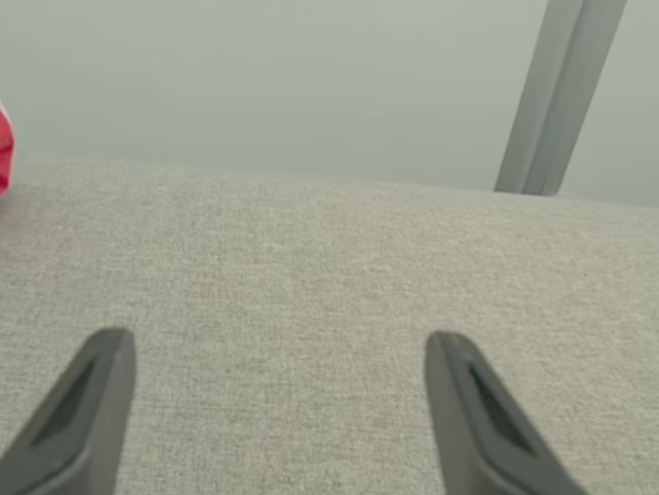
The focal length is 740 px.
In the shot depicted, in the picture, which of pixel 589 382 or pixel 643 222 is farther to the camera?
pixel 643 222

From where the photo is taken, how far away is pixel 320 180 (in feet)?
1.523

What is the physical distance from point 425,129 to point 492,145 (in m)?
0.074

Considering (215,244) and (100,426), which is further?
(215,244)

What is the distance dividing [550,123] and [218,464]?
63.5 centimetres

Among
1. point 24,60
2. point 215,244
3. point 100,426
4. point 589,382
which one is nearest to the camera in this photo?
point 100,426

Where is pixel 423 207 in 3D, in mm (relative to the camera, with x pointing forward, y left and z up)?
(435, -54, 23)

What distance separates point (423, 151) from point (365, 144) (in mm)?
62

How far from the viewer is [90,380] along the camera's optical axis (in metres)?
0.088

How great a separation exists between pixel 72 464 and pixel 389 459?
18.2 cm

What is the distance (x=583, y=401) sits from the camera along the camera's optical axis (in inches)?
11.20

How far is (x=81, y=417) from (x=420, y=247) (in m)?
0.308

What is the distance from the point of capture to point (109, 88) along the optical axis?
0.713 m

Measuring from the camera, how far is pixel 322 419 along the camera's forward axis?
0.837ft

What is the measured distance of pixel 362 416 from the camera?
26.0cm

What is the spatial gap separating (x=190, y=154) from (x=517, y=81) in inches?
13.09

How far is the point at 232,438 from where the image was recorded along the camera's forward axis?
9.45 inches

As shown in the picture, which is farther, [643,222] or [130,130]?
[130,130]

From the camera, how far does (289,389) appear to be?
26.5 centimetres

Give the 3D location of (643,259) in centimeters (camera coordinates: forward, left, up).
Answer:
(40.7, -16.6, -0.7)

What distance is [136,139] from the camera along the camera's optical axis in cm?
74.0

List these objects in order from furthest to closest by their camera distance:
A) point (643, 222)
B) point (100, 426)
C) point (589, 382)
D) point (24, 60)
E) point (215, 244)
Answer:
point (24, 60) > point (643, 222) > point (215, 244) > point (589, 382) > point (100, 426)

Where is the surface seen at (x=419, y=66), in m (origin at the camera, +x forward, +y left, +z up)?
(0.732, -0.084, 0.173)
